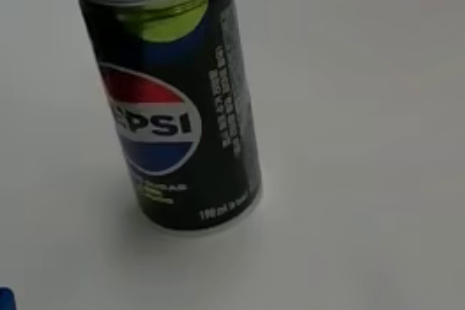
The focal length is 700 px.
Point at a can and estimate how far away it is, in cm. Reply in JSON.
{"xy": [165, 41], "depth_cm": 22.1}
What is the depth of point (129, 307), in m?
0.242
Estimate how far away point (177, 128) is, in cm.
24.0
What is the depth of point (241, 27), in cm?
39.8
